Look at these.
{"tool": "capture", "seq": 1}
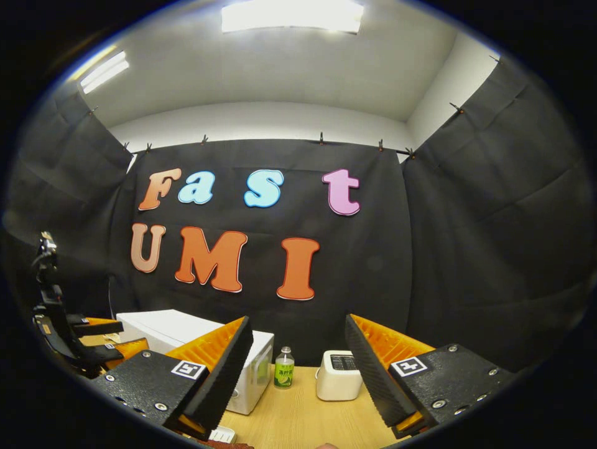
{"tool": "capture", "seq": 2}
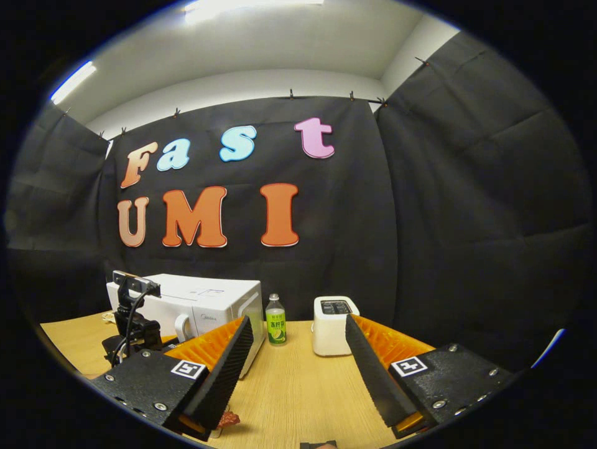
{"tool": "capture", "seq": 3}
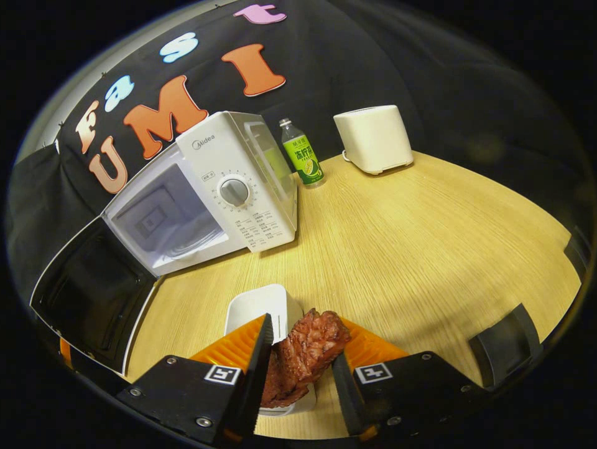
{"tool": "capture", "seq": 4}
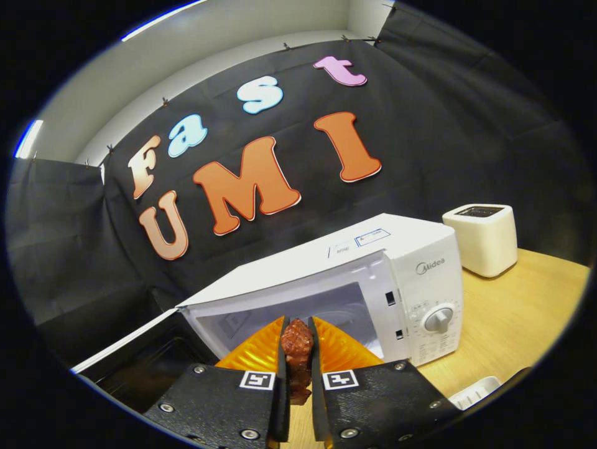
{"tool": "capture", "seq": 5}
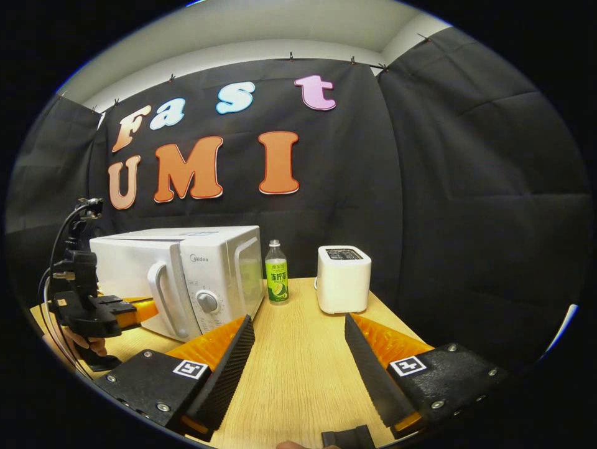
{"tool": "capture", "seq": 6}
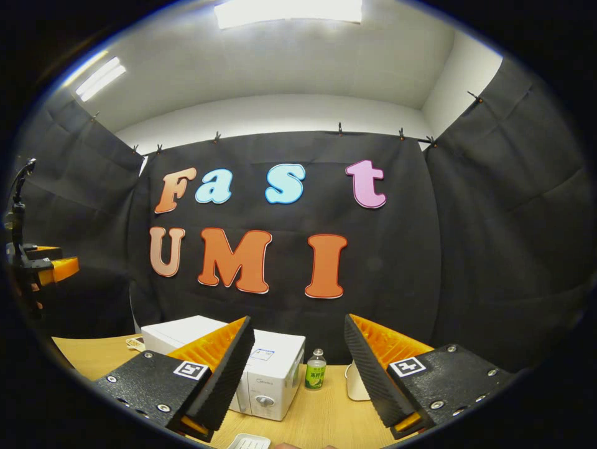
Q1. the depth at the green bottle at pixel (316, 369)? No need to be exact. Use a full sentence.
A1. The camera sees the green bottle at pixel (316, 369) at a depth of 46 cm.

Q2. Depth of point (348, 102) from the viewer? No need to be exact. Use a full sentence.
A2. Point (348, 102) lies at roughly 180 cm from the camera.

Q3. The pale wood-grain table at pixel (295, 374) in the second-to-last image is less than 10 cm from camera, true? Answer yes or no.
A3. no

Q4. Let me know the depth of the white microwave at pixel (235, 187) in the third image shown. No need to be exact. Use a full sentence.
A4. In camera coordinates, the white microwave at pixel (235, 187) in the third image shown has a depth of 25 cm.

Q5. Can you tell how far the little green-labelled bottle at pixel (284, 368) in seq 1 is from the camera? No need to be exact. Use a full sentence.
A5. The little green-labelled bottle at pixel (284, 368) in seq 1 appears at a camera distance of 47 cm.

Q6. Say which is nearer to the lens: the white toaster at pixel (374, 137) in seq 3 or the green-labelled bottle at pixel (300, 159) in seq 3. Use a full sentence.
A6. Of the two, the white toaster at pixel (374, 137) in seq 3 and the green-labelled bottle at pixel (300, 159) in seq 3, the one nearest the camera is the white toaster.

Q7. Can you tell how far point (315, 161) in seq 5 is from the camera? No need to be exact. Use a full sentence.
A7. Seen from the camera, point (315, 161) in seq 5 lies at a depth of 77 cm.

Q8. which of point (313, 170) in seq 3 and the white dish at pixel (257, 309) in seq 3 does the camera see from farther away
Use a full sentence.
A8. Between point (313, 170) in seq 3 and the white dish at pixel (257, 309) in seq 3, the one lying at greater depth is point (313, 170) in seq 3.

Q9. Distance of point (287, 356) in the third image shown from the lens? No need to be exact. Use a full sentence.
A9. From the look of it, point (287, 356) in the third image shown is 10 cm from the camera.

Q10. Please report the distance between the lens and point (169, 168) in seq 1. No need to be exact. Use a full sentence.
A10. The distance between the lens and point (169, 168) in seq 1 is 103 cm.

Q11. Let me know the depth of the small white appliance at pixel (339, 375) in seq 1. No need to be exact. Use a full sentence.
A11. The camera is separated from the small white appliance at pixel (339, 375) in seq 1 by 37 cm.

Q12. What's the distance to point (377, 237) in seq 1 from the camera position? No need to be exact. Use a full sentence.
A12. Point (377, 237) in seq 1 is at a depth of 86 cm.

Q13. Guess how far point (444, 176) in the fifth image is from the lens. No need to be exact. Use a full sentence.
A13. Point (444, 176) in the fifth image lies at roughly 59 cm from the camera.

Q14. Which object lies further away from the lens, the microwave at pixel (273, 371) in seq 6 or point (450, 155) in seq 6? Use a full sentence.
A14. Of the two, the microwave at pixel (273, 371) in seq 6 and point (450, 155) in seq 6, the farther is point (450, 155) in seq 6.

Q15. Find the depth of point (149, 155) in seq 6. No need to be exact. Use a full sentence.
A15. The picture puts point (149, 155) in seq 6 at a depth of 115 cm.

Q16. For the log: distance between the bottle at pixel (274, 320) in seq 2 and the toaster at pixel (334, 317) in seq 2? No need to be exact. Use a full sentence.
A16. The vector from the bottle at pixel (274, 320) in seq 2 to the toaster at pixel (334, 317) in seq 2 has a length of 20 cm.

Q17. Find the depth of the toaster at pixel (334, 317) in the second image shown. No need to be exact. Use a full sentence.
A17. The toaster at pixel (334, 317) in the second image shown sits 45 cm from the camera.

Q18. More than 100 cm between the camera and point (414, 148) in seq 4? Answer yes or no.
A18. no

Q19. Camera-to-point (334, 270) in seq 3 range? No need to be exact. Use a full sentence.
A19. The camera is separated from point (334, 270) in seq 3 by 24 cm.

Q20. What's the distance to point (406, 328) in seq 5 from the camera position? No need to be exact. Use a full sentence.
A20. Seen from the camera, point (406, 328) in seq 5 lies at a depth of 33 cm.

